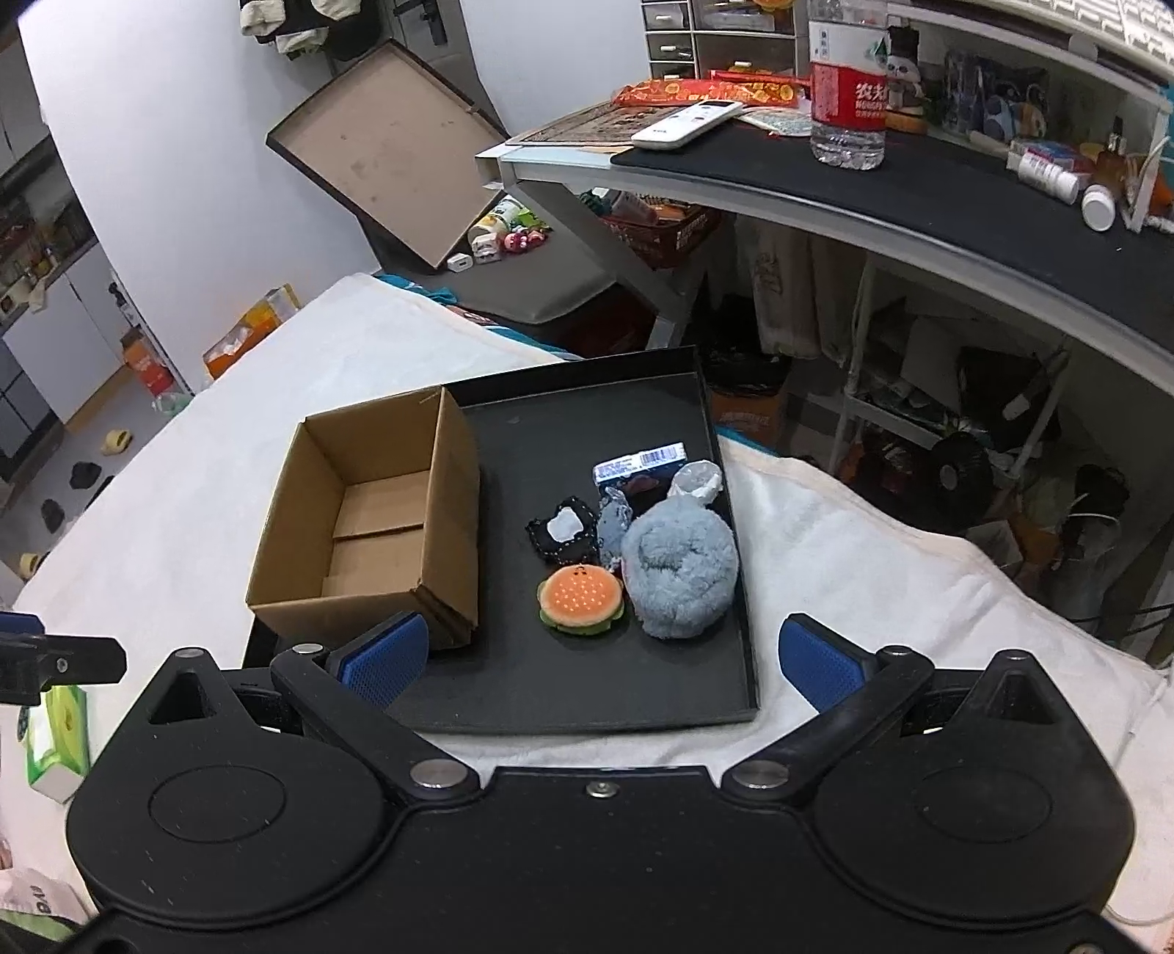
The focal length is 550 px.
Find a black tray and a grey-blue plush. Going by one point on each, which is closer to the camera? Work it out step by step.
Black tray: at (548, 422), depth ≈ 51.7 cm
Grey-blue plush: at (679, 551), depth ≈ 34.2 cm
Comparison: 34.2 < 51.7
Closer to the camera: grey-blue plush
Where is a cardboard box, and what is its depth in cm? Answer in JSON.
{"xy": [368, 534], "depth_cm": 45.6}
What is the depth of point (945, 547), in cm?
35.8
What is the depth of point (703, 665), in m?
0.351
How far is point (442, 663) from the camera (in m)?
0.381
